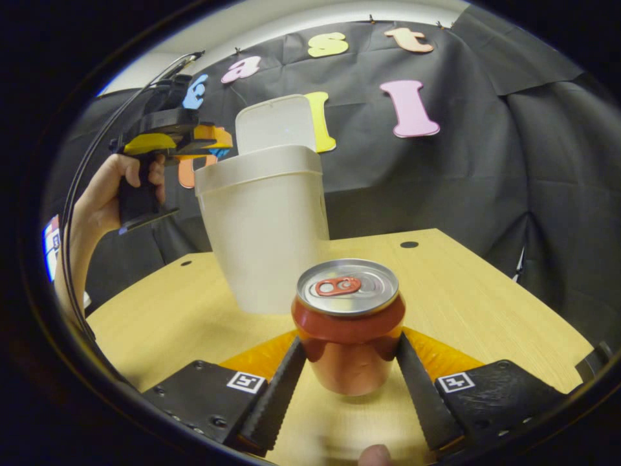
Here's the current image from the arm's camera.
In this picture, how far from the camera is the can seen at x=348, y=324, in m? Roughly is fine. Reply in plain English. The can seen at x=348, y=324 lies at roughly 0.09 meters from the camera.
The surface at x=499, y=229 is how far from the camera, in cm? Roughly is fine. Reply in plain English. The range from the camera to the surface at x=499, y=229 is 54 centimeters.
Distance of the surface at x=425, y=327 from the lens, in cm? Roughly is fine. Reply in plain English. The distance from the camera to the surface at x=425, y=327 is 23 centimeters.
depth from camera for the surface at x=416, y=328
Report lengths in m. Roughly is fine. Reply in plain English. Seen from the camera, the surface at x=416, y=328 lies at a depth of 0.23 meters.
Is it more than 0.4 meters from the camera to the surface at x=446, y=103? Yes.
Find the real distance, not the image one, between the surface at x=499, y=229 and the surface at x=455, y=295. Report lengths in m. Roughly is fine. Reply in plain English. Straight-line distance, the surface at x=499, y=229 to the surface at x=455, y=295: 0.55 meters.
